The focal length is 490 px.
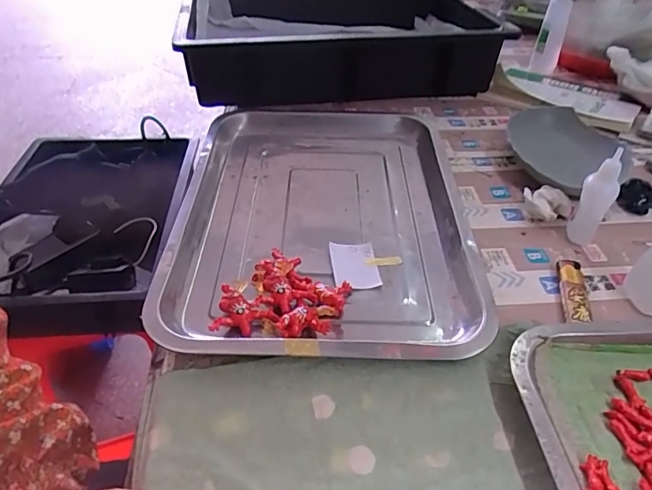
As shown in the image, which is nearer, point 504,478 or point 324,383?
point 504,478

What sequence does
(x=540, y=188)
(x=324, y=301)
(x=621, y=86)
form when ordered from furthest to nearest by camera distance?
(x=621, y=86), (x=540, y=188), (x=324, y=301)

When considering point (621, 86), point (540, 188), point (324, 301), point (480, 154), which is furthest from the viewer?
point (621, 86)

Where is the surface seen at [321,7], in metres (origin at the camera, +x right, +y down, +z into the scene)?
(-0.007, -0.399, 0.816)

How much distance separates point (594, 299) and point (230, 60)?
0.496 meters

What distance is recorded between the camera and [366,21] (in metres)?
0.854

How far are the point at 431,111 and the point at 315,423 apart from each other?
47.4 cm

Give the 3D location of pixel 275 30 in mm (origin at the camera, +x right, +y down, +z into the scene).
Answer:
(-90, -385, 870)

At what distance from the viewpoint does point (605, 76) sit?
0.736 meters

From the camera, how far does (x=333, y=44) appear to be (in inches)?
23.73

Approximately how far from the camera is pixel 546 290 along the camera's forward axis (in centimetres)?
41.2

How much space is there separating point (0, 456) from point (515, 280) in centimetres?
38.8

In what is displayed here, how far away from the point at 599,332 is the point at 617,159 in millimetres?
148

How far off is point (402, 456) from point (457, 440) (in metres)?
0.039

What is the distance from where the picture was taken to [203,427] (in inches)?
12.39

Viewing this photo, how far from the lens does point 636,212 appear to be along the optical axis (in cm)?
48.6

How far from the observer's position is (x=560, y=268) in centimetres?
41.9

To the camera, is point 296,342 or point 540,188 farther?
point 540,188

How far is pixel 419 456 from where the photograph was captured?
0.303 meters

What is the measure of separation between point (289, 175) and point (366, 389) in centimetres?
27.4

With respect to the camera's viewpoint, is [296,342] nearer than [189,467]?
No

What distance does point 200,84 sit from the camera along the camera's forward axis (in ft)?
2.108

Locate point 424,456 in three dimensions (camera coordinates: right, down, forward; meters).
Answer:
(0.061, 0.131, 0.304)
